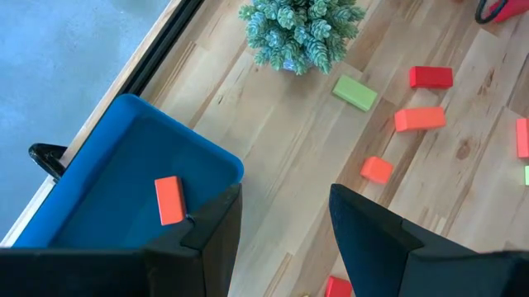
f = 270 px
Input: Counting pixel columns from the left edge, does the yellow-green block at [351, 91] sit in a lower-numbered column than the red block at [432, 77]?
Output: yes
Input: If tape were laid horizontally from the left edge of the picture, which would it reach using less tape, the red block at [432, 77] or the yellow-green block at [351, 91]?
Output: the yellow-green block
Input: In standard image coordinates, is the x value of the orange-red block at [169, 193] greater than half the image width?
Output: no
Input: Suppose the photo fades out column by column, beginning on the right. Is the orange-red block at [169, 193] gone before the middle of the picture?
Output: no
